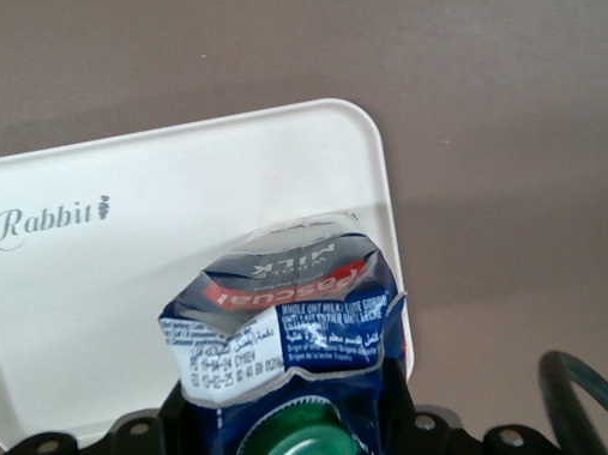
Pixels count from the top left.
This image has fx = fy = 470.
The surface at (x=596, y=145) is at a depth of 12 inches.
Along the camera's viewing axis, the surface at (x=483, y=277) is 13 inches out.
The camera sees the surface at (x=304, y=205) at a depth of 13 inches.
